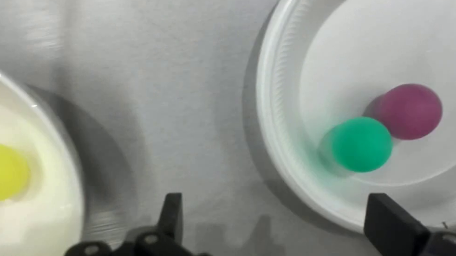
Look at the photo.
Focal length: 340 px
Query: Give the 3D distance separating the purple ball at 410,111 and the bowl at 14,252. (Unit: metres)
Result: approx 0.295 m
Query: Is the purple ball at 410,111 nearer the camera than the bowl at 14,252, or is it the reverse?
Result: The purple ball is closer.
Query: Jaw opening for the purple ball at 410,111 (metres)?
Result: About 0.037 m.
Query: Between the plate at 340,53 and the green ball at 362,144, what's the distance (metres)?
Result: My estimate is 0.071 m.
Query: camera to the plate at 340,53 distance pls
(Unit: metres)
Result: Maybe 0.245 m.
